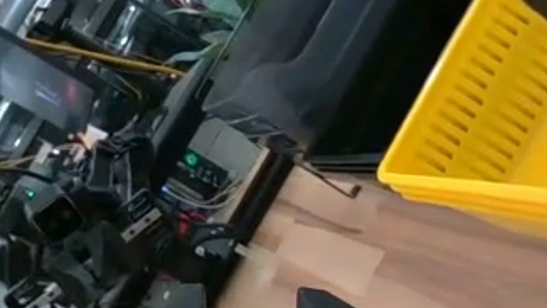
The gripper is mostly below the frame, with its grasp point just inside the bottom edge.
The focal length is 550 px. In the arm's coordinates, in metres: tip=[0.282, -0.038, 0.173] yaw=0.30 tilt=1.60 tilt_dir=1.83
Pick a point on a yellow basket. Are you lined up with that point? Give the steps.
Yellow basket: pixel (532, 147)
Where the gripper would land if it went straight down: below the image
Error right in the image ~ 0.079 m
Error up in the image ~ 0.158 m
Image right, in the arm's axes = (cos(yaw), sin(yaw)) = (cos(0.30), sin(0.30)) = (0.955, 0.296)
Image up, in the arm's axes = (-sin(yaw), cos(yaw)) = (-0.296, 0.955)
Move = error right * image right + error up * image up = 0.079 * (0.955, 0.296) + 0.158 * (-0.296, 0.955) = (0.029, 0.174) m
New position = tip + move = (0.282, -0.038) + (0.029, 0.174) = (0.311, 0.136) m
Length of the move = sqrt(0.029**2 + 0.174**2) = 0.176 m
Lined up (within 0.02 m)? 0.176 >= 0.02, so no
